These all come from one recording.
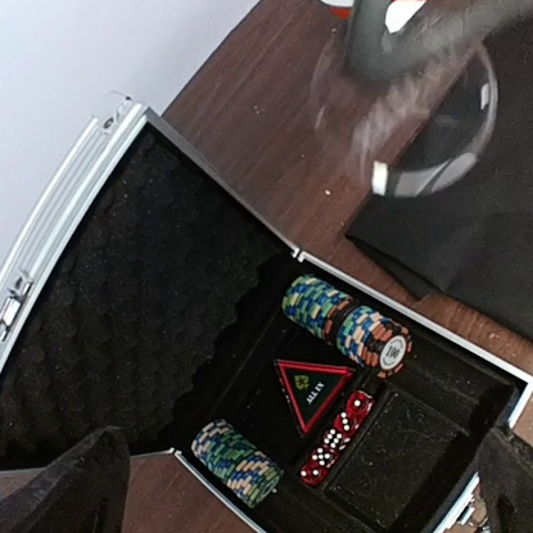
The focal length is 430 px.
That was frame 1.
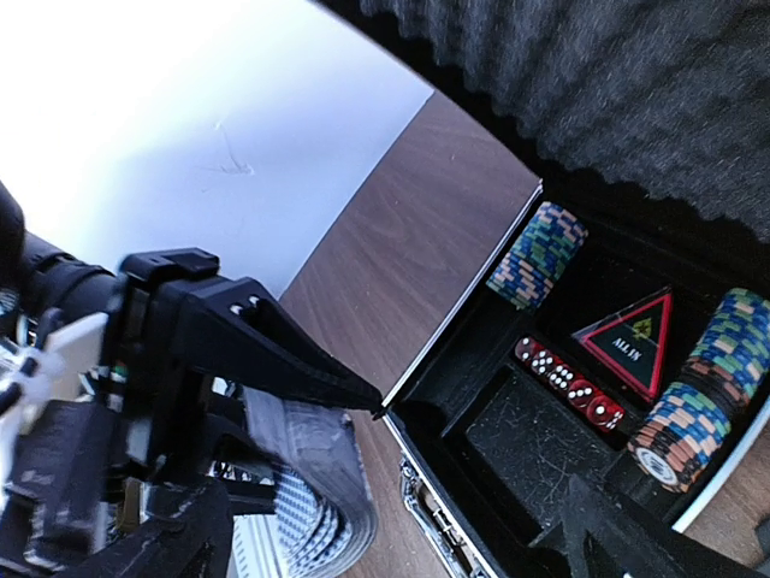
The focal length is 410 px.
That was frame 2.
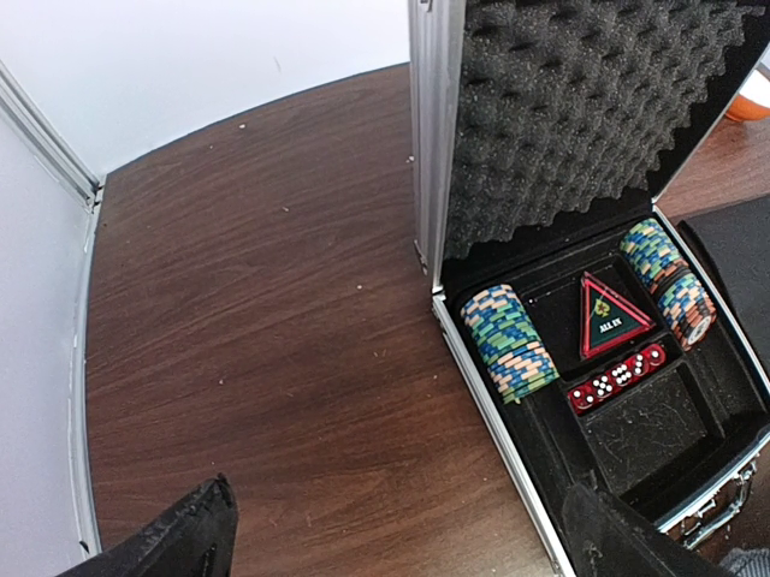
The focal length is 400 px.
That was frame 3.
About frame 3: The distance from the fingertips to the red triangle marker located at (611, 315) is 23.7 cm.
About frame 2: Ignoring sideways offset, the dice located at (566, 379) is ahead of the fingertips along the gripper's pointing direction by 11.5 cm.
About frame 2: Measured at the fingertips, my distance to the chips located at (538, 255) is 19.1 cm.
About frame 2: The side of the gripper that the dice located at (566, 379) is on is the right.
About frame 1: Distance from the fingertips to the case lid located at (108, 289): 15.5 cm.
